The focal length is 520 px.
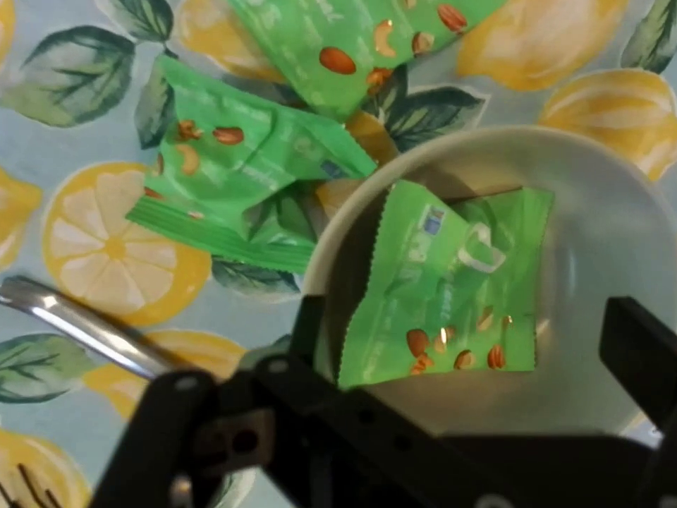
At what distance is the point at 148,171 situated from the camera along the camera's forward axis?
231 mm

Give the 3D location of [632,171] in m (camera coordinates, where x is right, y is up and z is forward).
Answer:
(0.101, 0.028, 0.172)

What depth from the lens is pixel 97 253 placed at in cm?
24.7

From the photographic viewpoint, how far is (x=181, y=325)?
0.258 meters

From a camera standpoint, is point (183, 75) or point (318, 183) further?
point (318, 183)

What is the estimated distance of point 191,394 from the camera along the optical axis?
0.347 feet

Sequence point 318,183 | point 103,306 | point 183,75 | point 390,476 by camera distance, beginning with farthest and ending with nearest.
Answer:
point 103,306, point 318,183, point 183,75, point 390,476

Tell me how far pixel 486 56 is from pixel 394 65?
0.148ft

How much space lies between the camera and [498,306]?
0.226 meters

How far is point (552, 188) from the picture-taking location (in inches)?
8.55

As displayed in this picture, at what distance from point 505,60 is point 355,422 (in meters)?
0.188

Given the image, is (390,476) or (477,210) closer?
(390,476)

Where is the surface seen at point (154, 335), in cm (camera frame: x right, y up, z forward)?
(-9.0, -4.0, 25.9)

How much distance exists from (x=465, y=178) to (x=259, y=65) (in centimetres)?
10.1

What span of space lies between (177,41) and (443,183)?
127 mm

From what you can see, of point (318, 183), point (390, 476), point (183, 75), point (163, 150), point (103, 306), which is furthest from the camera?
point (103, 306)

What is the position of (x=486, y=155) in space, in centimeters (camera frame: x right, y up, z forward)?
(5.9, 3.9, 20.3)

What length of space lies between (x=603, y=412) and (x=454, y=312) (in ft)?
0.245

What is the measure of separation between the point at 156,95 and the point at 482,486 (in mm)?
210

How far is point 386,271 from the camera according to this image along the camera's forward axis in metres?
0.193

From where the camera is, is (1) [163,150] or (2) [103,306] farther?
(2) [103,306]

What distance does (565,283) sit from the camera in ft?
0.796

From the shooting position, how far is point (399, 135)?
23.2 cm
